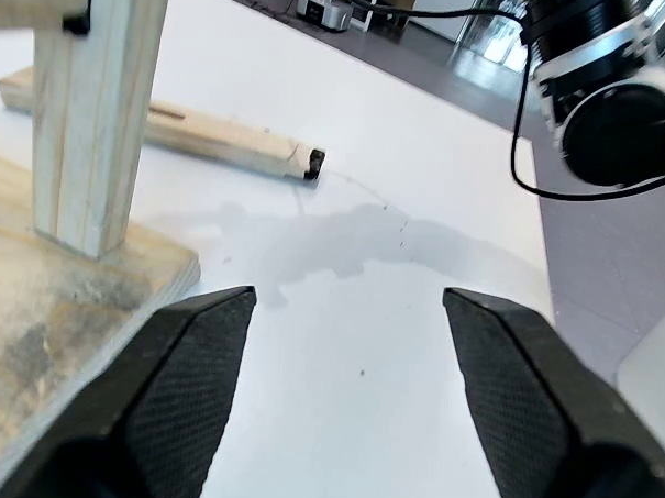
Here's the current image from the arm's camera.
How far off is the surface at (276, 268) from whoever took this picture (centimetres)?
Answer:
23.6 cm.
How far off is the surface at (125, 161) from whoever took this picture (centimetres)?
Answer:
15.9 cm.
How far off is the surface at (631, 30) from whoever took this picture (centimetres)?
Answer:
20.6 cm.
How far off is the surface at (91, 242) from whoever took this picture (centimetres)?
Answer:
17.4 cm.
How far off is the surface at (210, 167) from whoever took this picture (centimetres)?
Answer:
29.2 cm.
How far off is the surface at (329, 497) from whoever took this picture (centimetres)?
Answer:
14.8 cm.
